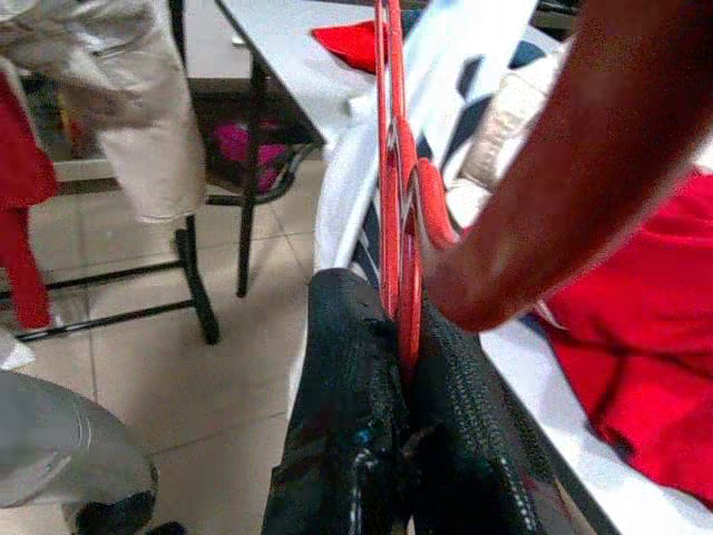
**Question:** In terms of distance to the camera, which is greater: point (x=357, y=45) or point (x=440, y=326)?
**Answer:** Point (x=357, y=45).

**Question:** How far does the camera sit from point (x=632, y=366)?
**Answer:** 9.8 in.

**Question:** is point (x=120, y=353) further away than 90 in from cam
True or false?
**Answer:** False.

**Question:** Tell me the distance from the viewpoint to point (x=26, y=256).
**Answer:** 30.4 in.

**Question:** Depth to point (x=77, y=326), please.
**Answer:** 40.2 in.

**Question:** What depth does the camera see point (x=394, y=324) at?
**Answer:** 2.9 in.

